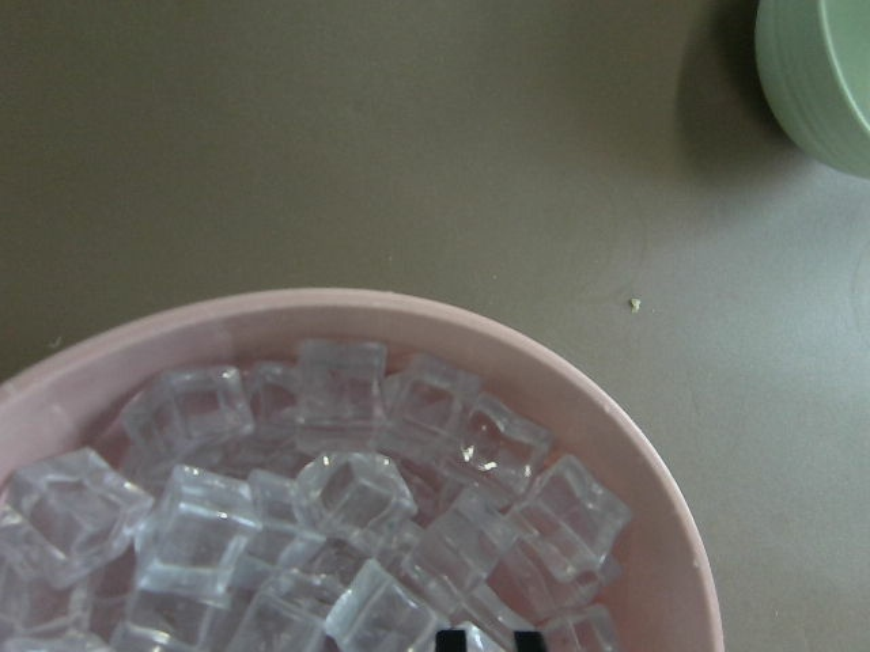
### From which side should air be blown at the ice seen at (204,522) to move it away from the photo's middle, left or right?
right

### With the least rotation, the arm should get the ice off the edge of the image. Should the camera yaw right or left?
right

